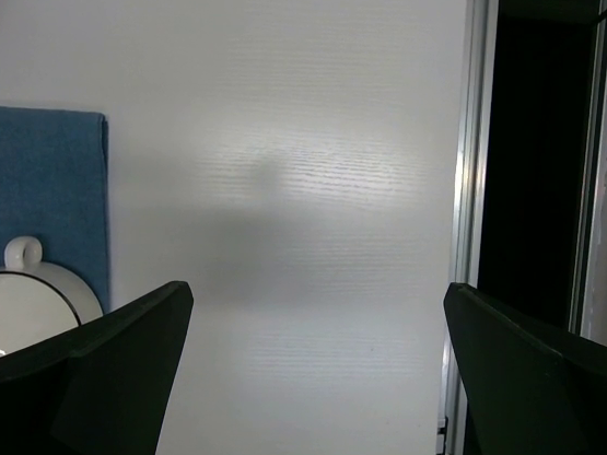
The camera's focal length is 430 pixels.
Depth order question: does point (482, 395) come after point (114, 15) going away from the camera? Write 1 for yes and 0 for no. 0
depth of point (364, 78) 37.2 cm
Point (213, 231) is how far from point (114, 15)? 19.0 cm
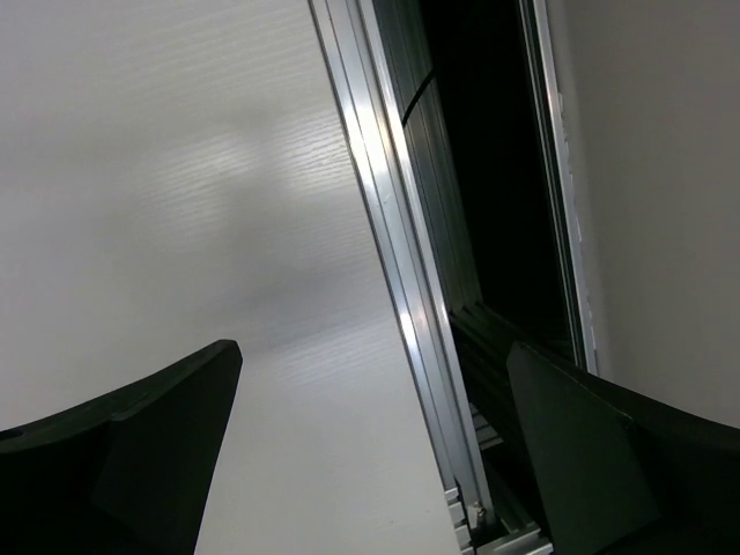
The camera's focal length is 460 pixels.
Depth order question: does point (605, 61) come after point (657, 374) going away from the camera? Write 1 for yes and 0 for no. 0
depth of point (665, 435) 6.7 cm
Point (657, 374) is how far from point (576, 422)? 37.6 cm
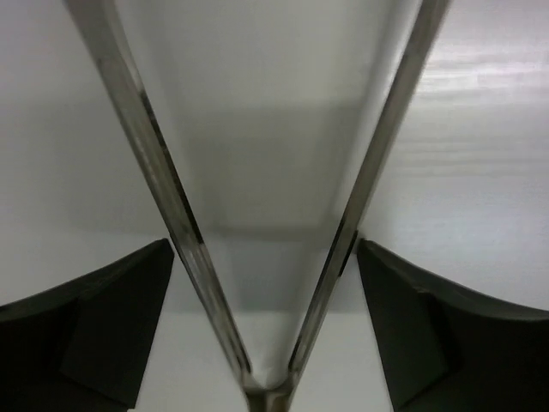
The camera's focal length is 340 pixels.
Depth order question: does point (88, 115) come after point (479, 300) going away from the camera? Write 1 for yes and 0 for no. 1
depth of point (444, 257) 14.5 cm
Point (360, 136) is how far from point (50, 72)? 12.1 cm
